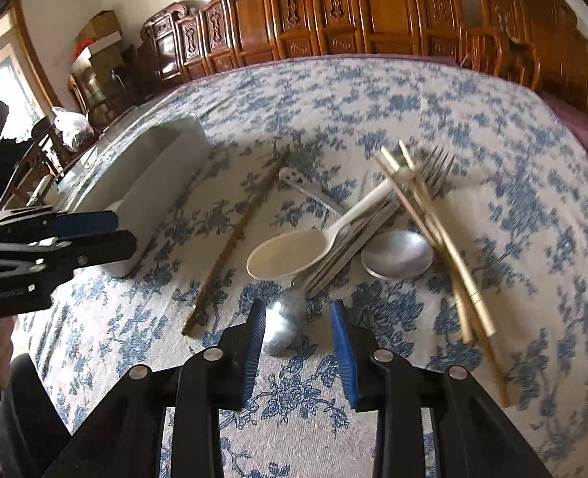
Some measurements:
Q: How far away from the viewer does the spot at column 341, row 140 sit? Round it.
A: About 0.25 m
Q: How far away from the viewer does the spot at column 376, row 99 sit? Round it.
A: About 0.31 m
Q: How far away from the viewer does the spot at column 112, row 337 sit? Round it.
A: About 0.16 m
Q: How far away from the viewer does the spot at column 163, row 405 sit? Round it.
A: About 0.06 m
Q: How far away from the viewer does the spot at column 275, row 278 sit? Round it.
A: About 0.15 m
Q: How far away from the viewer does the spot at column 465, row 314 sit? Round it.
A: About 0.12 m
